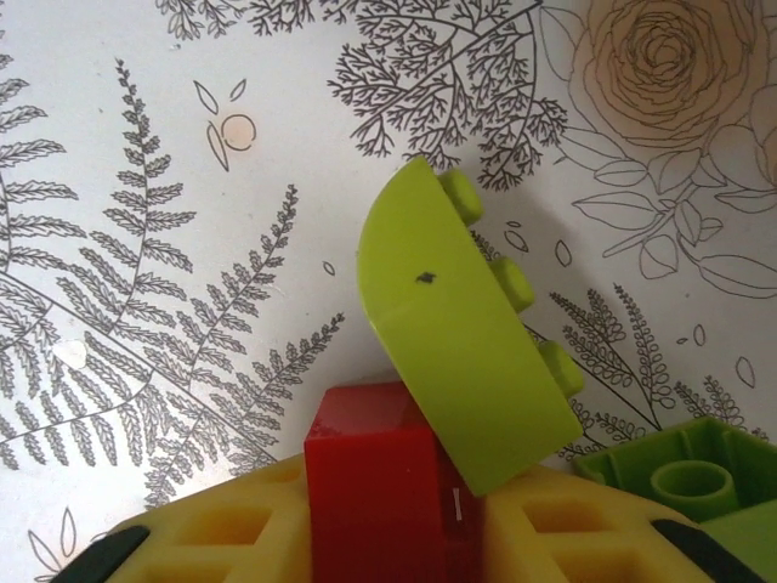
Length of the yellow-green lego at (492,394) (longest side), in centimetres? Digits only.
5
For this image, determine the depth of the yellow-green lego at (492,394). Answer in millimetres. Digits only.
68
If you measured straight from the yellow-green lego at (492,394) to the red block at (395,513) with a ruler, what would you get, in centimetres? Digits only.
2
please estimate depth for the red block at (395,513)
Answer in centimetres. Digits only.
7
